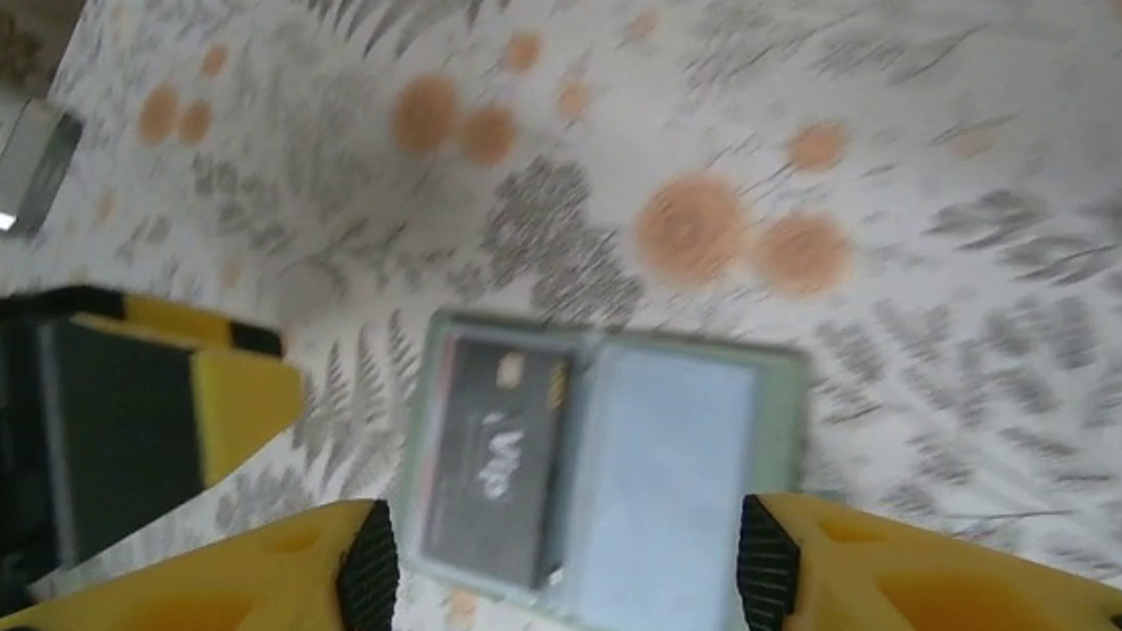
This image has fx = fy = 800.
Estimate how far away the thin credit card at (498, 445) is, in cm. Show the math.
Actual size ≈ 8.4 cm
Edge pixels: (479, 571), (514, 343)
Apparent size = √((514 − 479)² + (571 − 343)²) = 231 px
Distance from the camera = focal length × actual size ÷ apparent size = 800 × 8.4 ÷ 231 = 29.1 cm
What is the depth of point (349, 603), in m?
0.077
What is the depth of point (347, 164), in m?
0.392
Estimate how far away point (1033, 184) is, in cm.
23.9
